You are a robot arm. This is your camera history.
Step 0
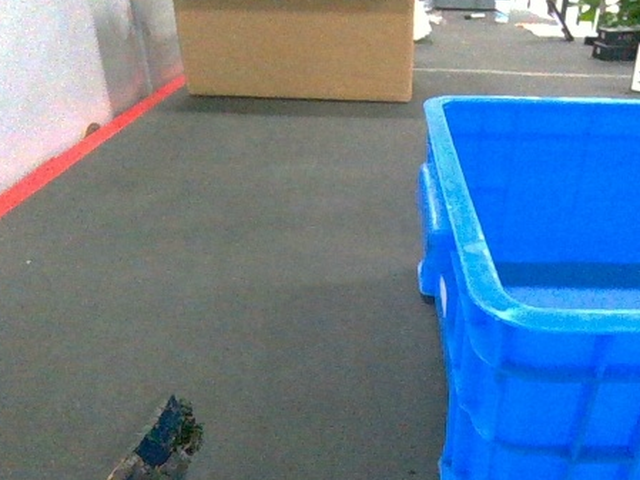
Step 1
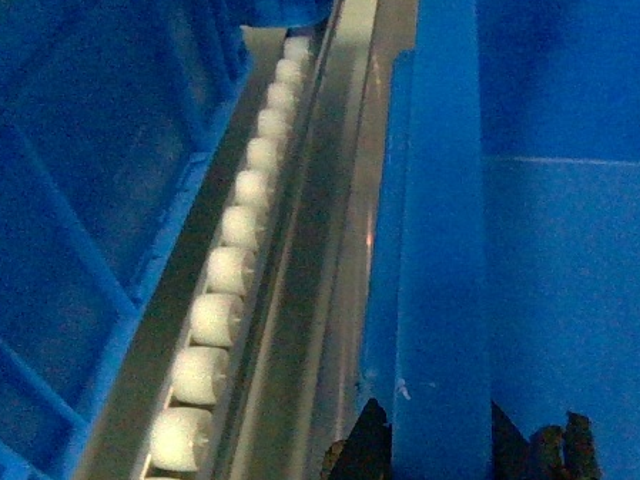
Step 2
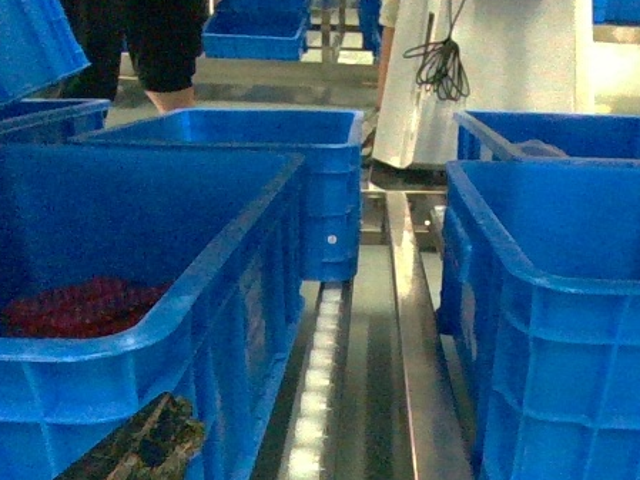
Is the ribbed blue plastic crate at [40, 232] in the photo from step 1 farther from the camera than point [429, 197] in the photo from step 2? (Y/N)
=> N
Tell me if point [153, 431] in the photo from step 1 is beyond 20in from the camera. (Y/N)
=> N
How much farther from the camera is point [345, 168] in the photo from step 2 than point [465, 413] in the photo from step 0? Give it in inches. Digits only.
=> 15.1
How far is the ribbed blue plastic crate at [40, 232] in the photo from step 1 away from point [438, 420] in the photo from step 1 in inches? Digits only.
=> 8.9
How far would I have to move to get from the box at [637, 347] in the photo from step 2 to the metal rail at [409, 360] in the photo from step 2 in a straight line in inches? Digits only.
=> 9.8
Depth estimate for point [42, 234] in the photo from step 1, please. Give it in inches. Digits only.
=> 10.2
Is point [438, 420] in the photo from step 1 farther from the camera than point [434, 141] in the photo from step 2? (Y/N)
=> N
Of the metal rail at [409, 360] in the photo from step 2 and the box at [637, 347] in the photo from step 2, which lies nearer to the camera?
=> box
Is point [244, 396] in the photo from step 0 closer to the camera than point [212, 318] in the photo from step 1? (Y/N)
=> N
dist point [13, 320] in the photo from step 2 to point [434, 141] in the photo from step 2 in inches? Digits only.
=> 39.5
